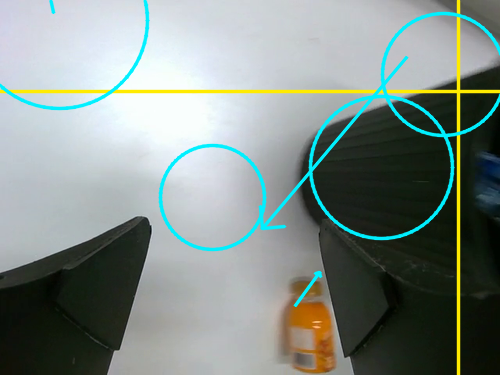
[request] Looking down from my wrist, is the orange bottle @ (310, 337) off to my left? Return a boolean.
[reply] false
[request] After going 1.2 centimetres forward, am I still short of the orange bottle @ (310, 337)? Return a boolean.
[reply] true
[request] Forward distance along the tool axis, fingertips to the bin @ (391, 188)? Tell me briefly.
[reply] That'd be 9.2 centimetres.
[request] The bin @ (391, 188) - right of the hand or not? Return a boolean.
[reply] true
